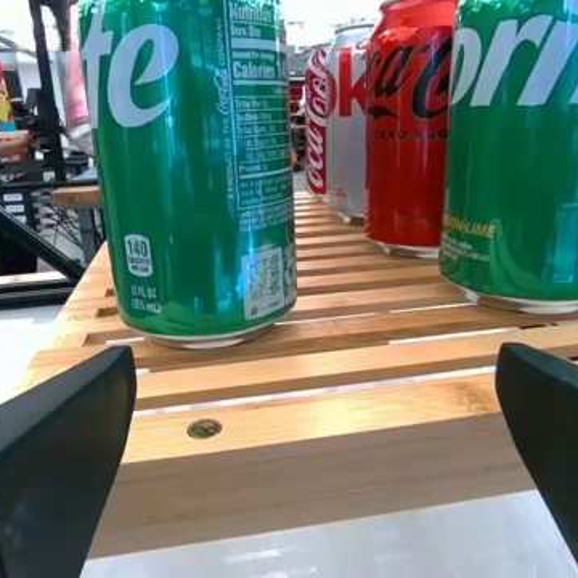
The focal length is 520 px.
lateral delta fingertips to the red Zero can at 411,37
I need it in cm. Positive means right.
Answer:
5.3
alignment move for the silver can at 347,126? I need it in cm. Positive means right and up.
Answer:
(3.9, 3.7)
Along the gripper's pointing direction, would the red Zero can at 411,37 lie beyond a 7 centimeters advance?
Answer:
yes
Along the approach axis only, how far from the fingertips to the silver can at 347,126? I need it in cm.
Answer:
26.1
